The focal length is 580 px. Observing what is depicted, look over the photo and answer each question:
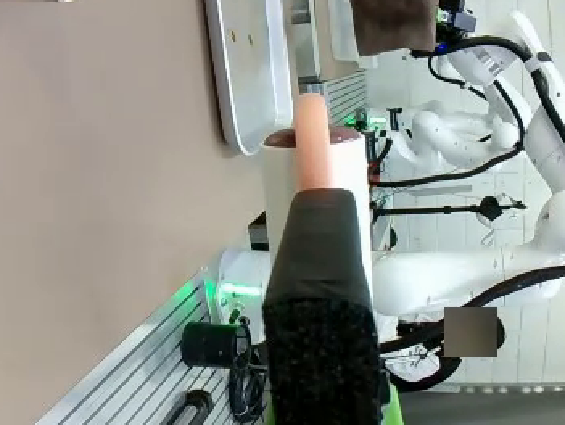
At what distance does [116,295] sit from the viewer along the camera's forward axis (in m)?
0.561

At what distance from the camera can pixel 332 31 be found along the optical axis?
7.195ft

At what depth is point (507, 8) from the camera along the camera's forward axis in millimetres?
3313

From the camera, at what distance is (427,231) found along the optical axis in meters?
3.740

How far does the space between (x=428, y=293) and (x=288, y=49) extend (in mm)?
509

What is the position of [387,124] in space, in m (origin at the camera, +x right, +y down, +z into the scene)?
(0.513, -0.432, 2.822)

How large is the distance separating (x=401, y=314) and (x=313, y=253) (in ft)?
2.960

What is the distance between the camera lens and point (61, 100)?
1.586 ft

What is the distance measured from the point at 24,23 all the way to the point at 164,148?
0.255m

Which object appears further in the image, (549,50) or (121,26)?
(549,50)

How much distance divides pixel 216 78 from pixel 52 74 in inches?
13.02

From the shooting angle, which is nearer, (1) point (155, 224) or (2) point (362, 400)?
(2) point (362, 400)

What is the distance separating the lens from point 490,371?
413.4 centimetres

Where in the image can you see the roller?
(313,181)

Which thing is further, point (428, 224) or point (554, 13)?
point (428, 224)

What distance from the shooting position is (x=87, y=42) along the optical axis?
0.516m

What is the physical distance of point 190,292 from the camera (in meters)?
1.015

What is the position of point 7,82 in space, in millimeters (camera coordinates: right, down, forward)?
(-215, -103, 416)
